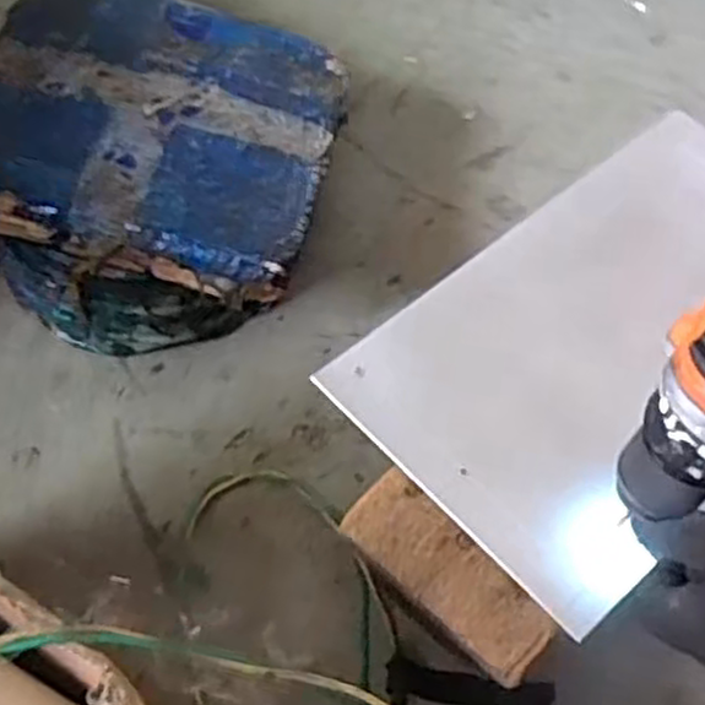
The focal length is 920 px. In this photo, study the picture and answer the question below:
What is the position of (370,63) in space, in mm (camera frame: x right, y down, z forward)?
(17, -262, 851)

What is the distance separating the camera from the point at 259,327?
68.2 cm

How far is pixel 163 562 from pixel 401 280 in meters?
0.277

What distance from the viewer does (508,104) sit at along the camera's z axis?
0.825 meters

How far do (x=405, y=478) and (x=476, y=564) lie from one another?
0.058 metres

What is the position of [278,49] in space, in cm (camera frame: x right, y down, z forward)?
(-5.3, -22.1, 68.9)

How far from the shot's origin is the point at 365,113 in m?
0.817

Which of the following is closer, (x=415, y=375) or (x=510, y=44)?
(x=415, y=375)

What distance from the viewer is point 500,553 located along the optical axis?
451 millimetres

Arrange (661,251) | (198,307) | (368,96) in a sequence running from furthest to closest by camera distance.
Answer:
(368,96) → (198,307) → (661,251)

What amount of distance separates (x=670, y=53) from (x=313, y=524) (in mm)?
573

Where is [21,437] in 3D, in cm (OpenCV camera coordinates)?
(-21.8, 5.6, 62.1)

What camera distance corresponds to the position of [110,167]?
1.949ft

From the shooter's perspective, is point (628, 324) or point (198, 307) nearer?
point (628, 324)

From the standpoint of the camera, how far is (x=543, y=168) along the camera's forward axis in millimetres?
778

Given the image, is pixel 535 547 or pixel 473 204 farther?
pixel 473 204

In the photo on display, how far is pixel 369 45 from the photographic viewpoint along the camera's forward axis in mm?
867

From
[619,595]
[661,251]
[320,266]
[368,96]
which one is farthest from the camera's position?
[368,96]

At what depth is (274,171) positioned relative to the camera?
2.043 feet

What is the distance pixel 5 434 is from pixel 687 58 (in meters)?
0.677

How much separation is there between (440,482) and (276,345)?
0.792 ft

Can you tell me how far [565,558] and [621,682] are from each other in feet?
0.525

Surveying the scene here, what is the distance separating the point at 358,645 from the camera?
56.1 cm
